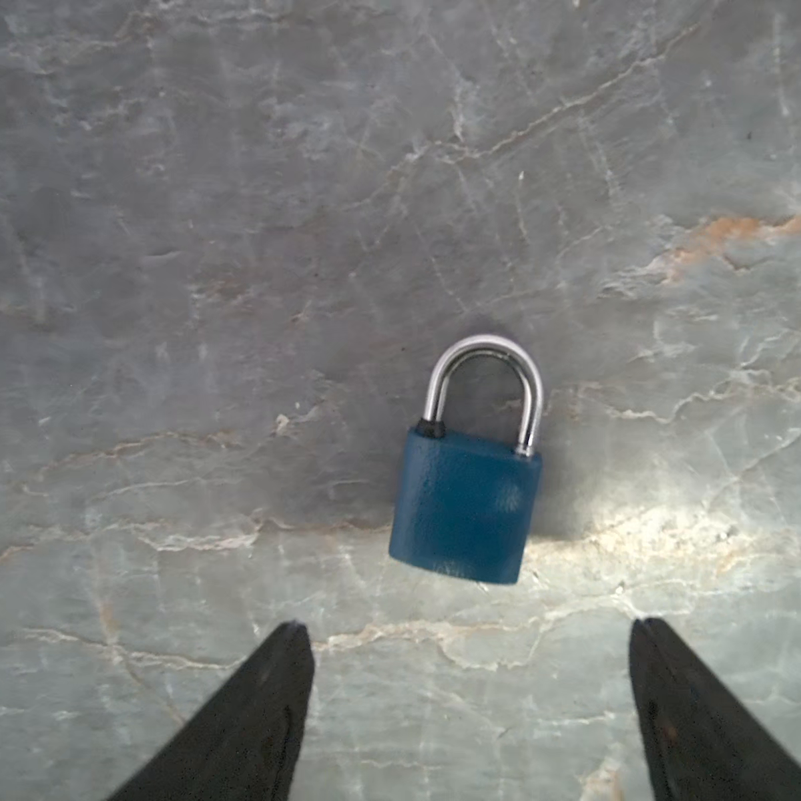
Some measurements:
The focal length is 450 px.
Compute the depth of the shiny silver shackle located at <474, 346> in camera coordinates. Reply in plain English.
About 12.5 cm.

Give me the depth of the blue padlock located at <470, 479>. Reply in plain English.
Somewhere near 11.9 cm.

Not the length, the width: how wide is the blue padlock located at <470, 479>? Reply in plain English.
About 3.7 cm.

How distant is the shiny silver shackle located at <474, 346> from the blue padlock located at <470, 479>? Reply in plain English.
About 3.4 cm.

